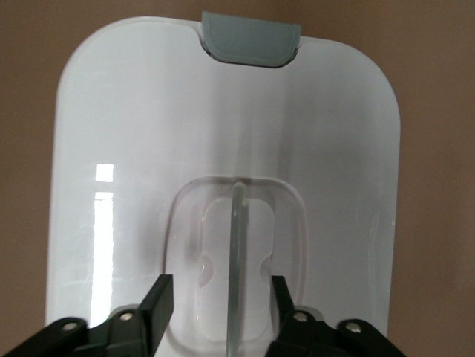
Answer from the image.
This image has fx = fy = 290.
1. Report fingertip-to-white lid at (148, 149) range.
about 10.3 centimeters
